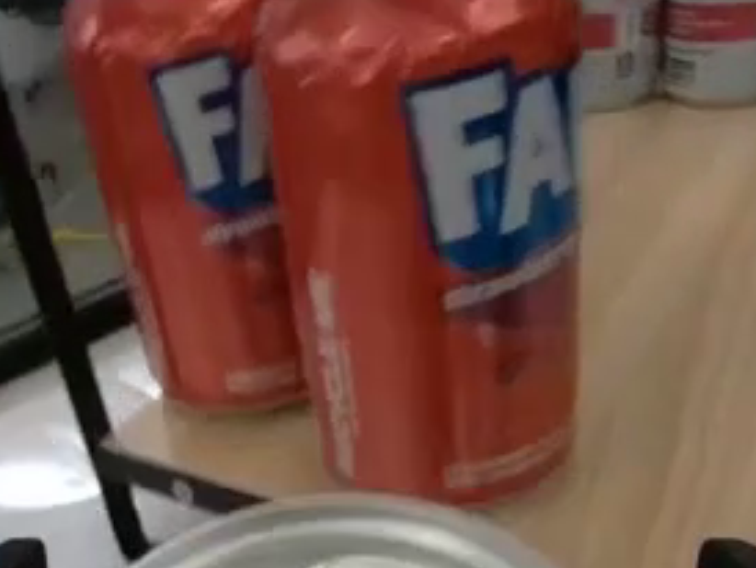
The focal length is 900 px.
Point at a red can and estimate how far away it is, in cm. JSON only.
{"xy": [418, 53], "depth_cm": 15.2}
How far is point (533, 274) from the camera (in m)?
0.179
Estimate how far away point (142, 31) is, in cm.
20.2
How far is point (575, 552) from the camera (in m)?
0.196
